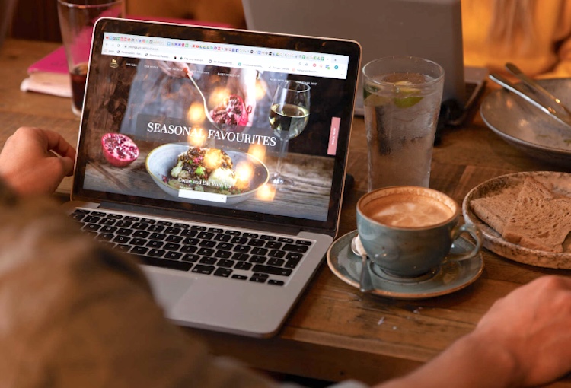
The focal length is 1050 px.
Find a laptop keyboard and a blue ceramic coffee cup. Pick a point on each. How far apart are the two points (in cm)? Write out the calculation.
Laptop keyboard: at (198, 247), depth ≈ 105.9 cm
Blue ceramic coffee cup: at (410, 230), depth ≈ 95.4 cm
Gap across the image ≈ 20.3 cm
Depth gap = 105.9 − 95.4 = 10.5 cm
Distance = √(gap across the image² + depth gap²) = √(20.3² + 10.5²) = 22.9 cm
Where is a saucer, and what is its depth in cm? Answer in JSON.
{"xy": [400, 285], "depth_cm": 98.8}
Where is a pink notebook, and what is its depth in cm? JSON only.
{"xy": [58, 65], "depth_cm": 155.4}
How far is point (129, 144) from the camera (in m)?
1.16
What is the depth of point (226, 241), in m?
1.07
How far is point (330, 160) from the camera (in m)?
1.11
